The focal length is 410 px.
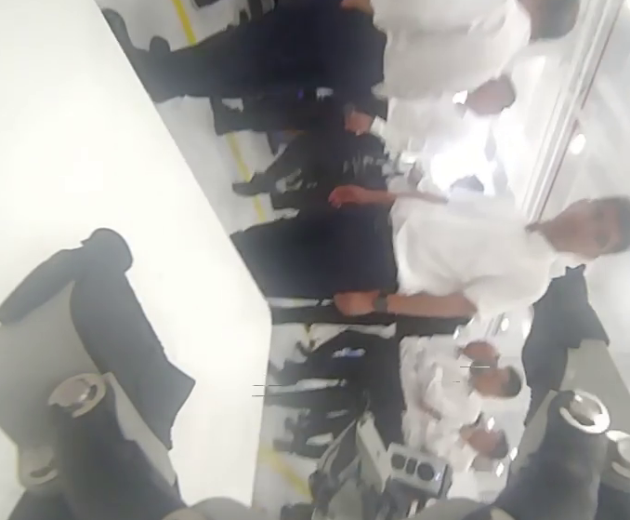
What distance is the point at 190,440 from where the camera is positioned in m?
0.600

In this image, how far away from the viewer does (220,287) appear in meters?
0.736

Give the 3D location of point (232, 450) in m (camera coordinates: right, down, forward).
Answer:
(-0.138, 0.337, 0.743)

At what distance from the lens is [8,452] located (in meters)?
0.334

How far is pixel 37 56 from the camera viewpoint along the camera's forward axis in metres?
0.382

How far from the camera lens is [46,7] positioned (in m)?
0.396

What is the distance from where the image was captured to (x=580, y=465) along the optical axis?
0.068 meters

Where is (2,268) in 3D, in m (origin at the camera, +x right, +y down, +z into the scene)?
(-0.235, 0.007, 0.338)

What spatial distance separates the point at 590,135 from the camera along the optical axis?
4512 mm

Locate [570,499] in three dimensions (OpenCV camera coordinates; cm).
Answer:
(4.3, 4.0, 6.5)

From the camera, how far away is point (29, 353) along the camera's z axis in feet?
0.278

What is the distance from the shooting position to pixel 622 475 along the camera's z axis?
0.236ft
